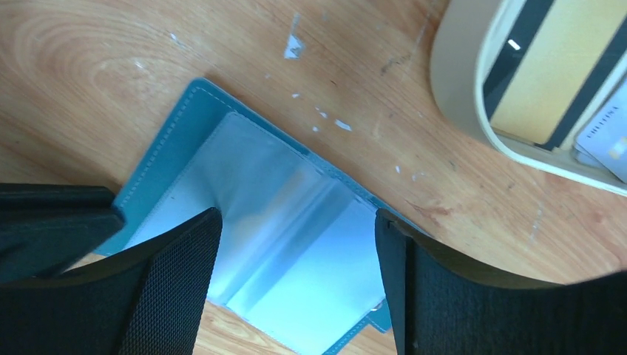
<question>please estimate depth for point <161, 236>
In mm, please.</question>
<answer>about 106 mm</answer>
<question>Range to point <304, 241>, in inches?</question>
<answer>about 6.3 in</answer>
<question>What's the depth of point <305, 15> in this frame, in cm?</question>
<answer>about 13.0 cm</answer>
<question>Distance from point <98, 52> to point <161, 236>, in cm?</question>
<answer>about 8.0 cm</answer>
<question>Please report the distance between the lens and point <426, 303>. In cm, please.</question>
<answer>about 8.4 cm</answer>
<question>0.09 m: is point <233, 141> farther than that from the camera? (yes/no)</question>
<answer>yes</answer>
